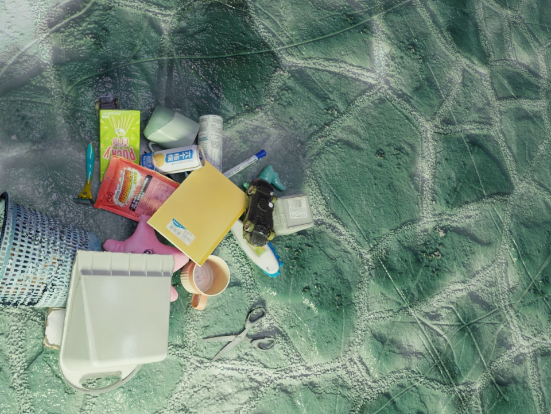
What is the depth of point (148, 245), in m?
1.08
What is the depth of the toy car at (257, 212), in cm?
114.4
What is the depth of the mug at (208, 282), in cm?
113.6
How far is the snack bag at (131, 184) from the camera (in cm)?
114.2
